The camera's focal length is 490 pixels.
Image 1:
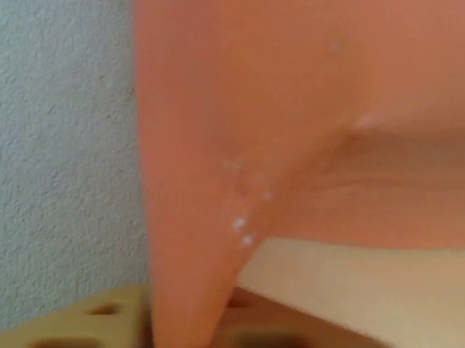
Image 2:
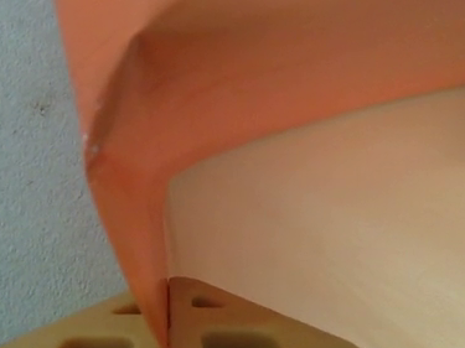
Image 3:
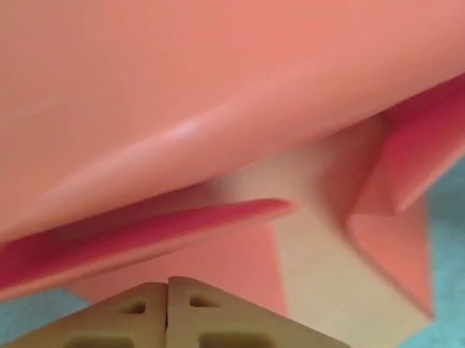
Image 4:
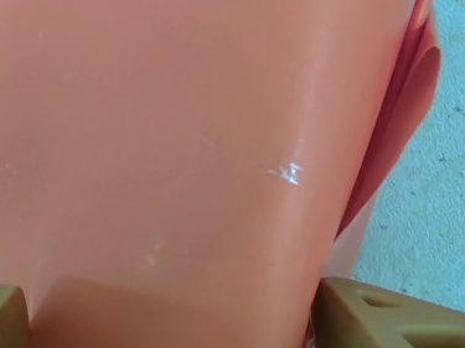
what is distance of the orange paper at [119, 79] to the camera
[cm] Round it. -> 9
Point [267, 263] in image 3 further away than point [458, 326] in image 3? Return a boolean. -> false
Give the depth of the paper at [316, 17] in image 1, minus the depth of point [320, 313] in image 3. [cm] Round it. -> -3
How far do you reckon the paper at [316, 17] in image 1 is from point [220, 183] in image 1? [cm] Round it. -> 5
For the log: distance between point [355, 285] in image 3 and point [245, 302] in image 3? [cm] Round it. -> 8
